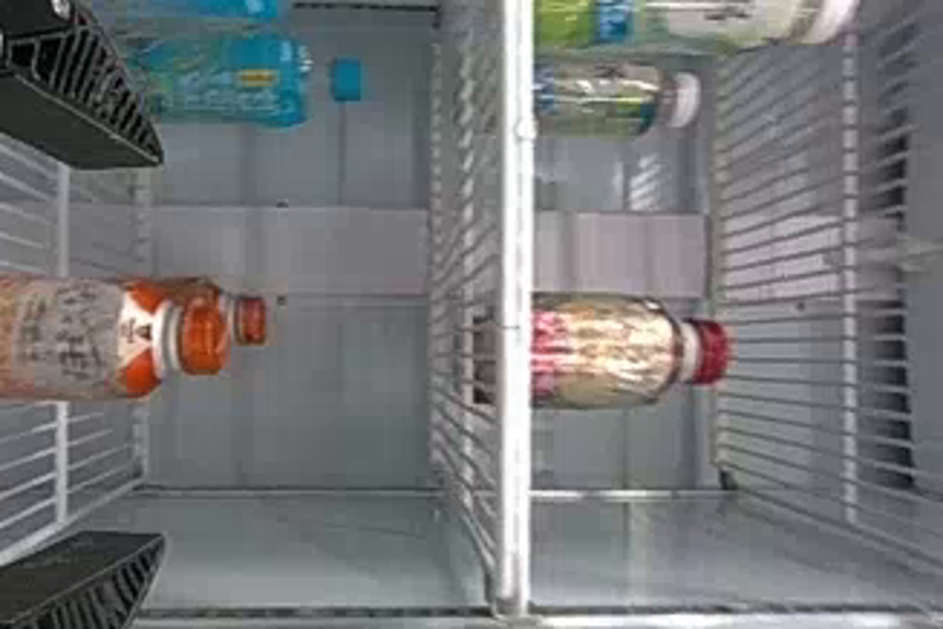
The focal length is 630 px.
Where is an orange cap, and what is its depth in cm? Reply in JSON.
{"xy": [203, 324], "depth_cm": 33.8}
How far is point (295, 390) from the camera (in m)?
0.625
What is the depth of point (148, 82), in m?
0.453
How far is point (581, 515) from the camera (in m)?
0.537
